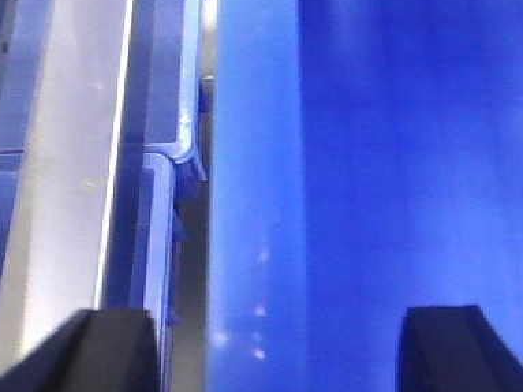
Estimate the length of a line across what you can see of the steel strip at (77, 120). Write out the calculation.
Real span ≈ 3.6 cm
Endpoints: (34, 113), (120, 128)
Span in the image = sqrt((120 - 34)^2 + (128 - 113)^2) = 87 px
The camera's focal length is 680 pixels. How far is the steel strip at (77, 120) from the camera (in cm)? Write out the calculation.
Distance = focal length * real span / span in the image = 680 * 3.6 / 87 = 28.1 cm
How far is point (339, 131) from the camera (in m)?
0.300
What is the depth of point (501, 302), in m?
0.269
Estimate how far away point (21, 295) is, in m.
0.251
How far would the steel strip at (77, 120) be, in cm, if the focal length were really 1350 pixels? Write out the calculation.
Distance = focal length * real span / span in the image = 1350 * 3.6 / 87 = 55.9 cm
